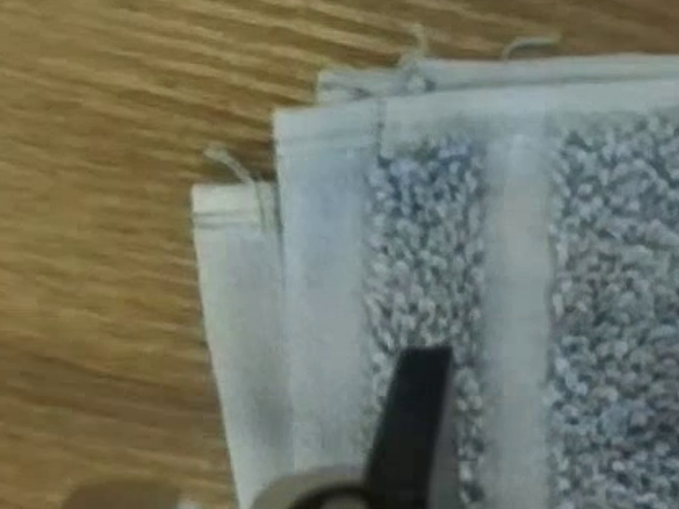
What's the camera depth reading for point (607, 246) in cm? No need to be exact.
18 centimeters

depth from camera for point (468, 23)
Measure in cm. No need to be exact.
18 centimeters

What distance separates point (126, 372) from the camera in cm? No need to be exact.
21 centimeters

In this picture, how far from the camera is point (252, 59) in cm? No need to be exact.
19 centimeters

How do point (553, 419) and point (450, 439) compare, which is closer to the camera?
Point (450, 439)

